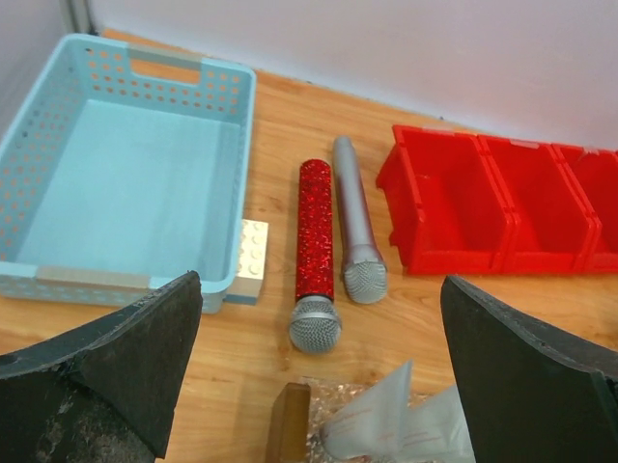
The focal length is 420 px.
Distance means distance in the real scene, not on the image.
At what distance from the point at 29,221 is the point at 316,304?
29.3 centimetres

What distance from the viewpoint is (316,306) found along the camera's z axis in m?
0.390

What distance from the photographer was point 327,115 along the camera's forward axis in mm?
614

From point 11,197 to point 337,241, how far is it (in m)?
0.321

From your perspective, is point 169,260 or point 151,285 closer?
point 151,285

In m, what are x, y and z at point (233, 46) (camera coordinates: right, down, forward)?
(-0.113, -0.277, 0.629)

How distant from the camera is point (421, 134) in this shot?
51.5 cm

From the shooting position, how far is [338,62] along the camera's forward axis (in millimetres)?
631

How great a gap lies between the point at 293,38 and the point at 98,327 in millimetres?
597

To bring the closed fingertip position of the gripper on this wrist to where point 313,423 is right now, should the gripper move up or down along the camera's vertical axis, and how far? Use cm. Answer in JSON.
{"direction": "down", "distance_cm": 12.7}

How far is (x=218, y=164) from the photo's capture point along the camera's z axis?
51.4 centimetres

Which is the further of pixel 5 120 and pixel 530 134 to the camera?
pixel 530 134

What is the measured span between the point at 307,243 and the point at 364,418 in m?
0.218

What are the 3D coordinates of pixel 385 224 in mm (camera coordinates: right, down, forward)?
(97, -9, 521)

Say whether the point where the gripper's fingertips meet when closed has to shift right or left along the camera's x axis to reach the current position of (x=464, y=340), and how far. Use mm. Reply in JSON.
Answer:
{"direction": "right", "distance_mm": 42}

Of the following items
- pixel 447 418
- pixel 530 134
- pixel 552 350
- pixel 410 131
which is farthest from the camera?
pixel 530 134

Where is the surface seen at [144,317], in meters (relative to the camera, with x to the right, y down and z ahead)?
(-0.040, 0.021, 0.103)

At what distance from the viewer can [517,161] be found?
22.42 inches

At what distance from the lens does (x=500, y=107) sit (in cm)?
66.3

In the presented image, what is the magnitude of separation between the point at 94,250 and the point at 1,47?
0.885 ft

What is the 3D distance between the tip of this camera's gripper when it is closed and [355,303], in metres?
0.312

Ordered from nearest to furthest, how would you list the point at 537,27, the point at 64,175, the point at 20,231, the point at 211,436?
the point at 211,436 → the point at 20,231 → the point at 64,175 → the point at 537,27

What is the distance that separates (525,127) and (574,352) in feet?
2.334

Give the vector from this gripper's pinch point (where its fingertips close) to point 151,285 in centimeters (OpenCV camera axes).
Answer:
(-12.7, 2.3, 17.8)

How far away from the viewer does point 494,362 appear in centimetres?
10.2

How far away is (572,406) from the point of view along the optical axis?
0.231ft

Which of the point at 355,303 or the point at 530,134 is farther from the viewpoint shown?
the point at 530,134
